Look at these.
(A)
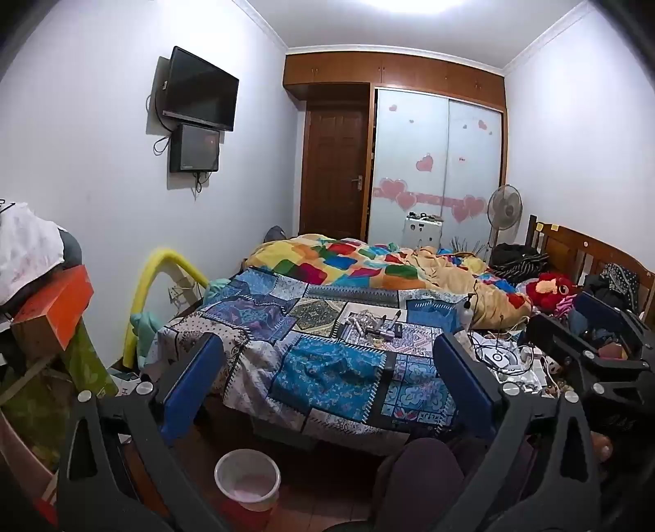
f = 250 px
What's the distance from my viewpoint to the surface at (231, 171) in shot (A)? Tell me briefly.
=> Roughly 178 cm.
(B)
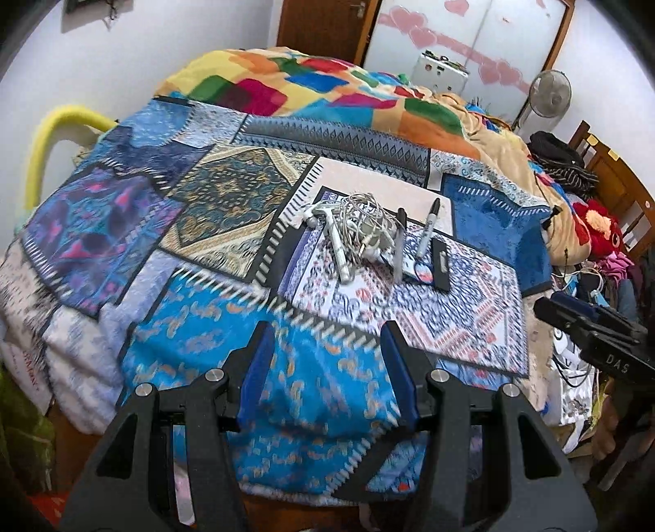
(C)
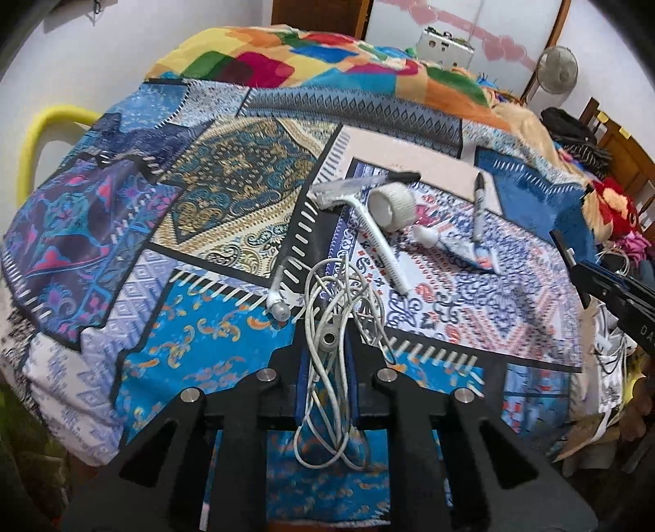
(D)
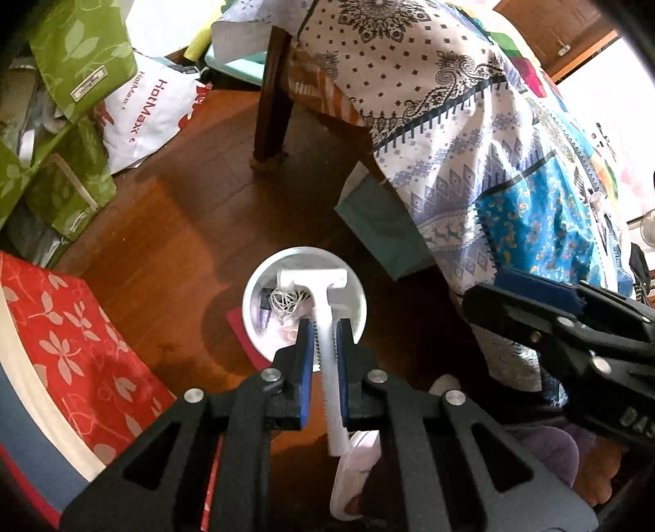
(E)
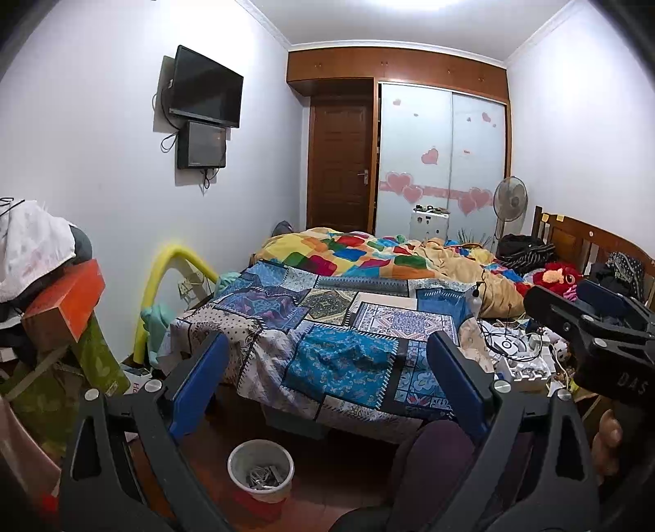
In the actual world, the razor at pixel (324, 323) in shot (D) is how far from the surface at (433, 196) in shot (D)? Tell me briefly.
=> ~21 cm
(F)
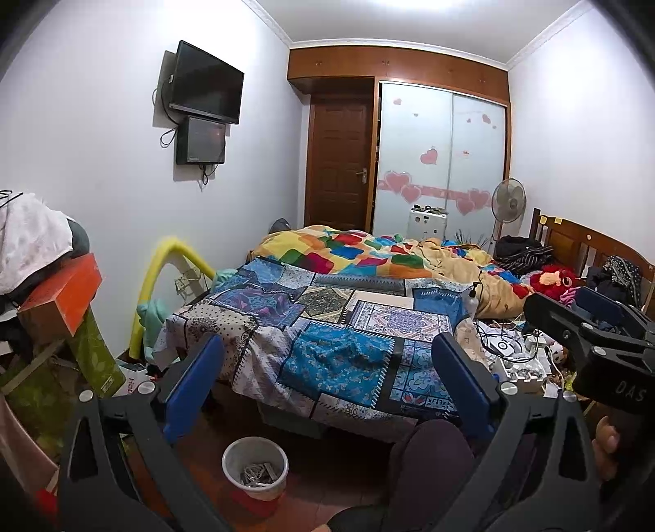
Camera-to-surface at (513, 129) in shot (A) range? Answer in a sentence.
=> The camera is 182 cm from the surface at (513, 129) in shot (A).
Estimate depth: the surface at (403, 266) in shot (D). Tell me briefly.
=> 58 cm, roughly.
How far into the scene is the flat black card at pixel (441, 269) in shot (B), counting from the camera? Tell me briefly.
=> The depth is 27 cm.
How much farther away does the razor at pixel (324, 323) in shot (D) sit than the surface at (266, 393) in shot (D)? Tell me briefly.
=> Around 4 cm, I think.
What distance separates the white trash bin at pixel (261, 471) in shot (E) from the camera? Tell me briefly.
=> It's 59 cm away.
